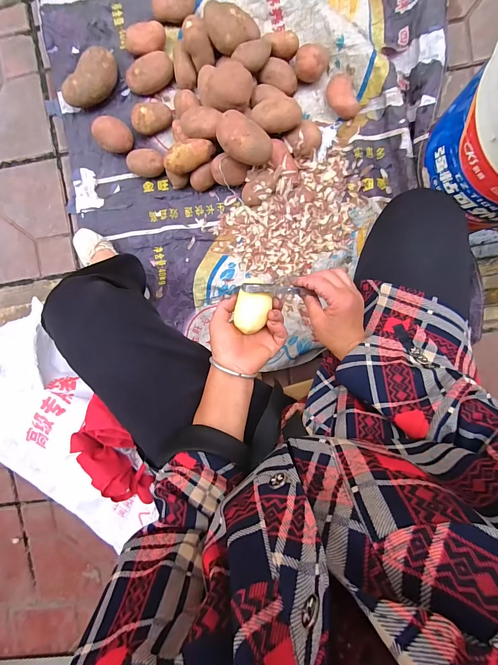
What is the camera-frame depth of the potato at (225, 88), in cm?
68.9
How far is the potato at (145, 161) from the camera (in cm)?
77.6
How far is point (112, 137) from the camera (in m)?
0.738
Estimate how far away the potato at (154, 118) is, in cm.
76.0
